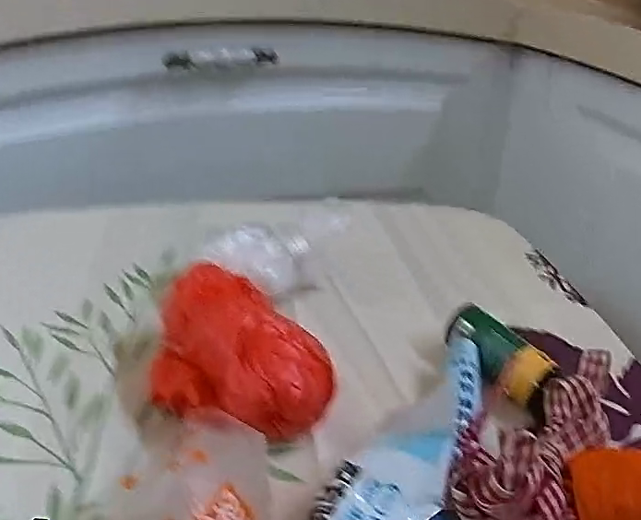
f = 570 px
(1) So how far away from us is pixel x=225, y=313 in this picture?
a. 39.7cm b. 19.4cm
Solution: b
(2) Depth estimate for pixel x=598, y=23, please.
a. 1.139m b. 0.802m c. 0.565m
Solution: c
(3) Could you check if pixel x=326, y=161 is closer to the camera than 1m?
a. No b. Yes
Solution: b
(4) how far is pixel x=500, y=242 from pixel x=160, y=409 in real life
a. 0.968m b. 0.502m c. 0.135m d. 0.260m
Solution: d
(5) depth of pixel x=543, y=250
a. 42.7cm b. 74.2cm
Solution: b
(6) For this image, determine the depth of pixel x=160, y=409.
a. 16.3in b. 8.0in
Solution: b
